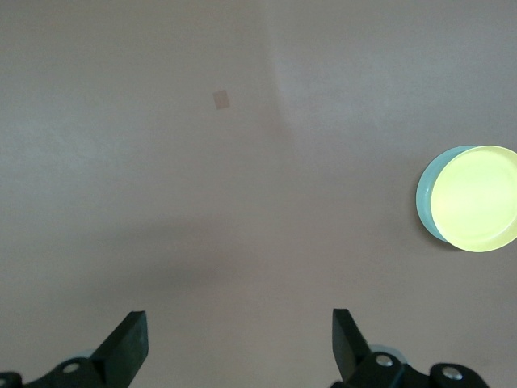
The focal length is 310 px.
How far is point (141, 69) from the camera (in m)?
0.533
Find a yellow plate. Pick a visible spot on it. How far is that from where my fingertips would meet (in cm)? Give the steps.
Where the fingertips would meet: pixel (241, 315), depth ≈ 16.4 cm
Yellow plate: pixel (474, 190), depth ≈ 53.8 cm
Forward = object depth - fingertip depth = 53.8 - 16.4 = 37.4 cm
Right of the fingertips ≈ 38.1 cm
Down from the fingertips ≈ -7.5 cm
Straight-line distance = sqrt(forward^2 + right^2 + down^2) = sqrt(37.4^2 + 38.1^2 + (-7.5)^2) = 53.9 cm
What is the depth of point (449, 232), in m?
0.548
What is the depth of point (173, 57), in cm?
53.1
